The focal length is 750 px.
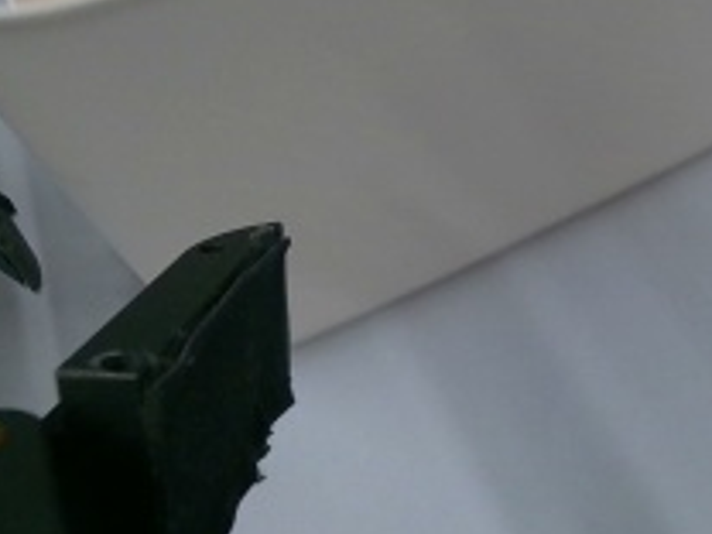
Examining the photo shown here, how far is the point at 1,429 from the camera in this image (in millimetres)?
69

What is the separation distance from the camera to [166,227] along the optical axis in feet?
0.623

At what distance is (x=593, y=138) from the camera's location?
221 millimetres

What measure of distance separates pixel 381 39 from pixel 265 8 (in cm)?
2.8

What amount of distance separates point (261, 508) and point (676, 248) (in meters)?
0.160

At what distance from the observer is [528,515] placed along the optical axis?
0.214m

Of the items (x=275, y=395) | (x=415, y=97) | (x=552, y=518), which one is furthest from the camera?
(x=552, y=518)

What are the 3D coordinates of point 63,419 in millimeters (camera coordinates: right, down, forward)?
(-25, 13, 71)

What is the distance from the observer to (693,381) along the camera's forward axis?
224 mm

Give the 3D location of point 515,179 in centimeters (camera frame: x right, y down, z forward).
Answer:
(4.9, -2.6, 22.1)

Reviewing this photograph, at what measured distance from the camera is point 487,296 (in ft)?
0.835

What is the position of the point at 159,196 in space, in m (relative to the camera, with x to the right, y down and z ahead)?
(-0.044, -0.016, 0.179)

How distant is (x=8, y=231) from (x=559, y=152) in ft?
0.498

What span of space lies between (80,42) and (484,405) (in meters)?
0.156

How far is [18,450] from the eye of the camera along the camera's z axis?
0.067m

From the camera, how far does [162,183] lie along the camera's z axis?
175 mm

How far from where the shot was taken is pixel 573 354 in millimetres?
237

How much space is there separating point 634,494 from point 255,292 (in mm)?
165

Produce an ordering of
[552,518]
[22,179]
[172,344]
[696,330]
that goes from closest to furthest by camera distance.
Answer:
1. [172,344]
2. [552,518]
3. [696,330]
4. [22,179]

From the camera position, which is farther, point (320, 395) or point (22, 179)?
point (22, 179)

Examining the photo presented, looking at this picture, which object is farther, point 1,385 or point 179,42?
point 1,385

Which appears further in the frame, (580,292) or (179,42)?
(580,292)

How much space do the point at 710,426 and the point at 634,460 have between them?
0.085ft
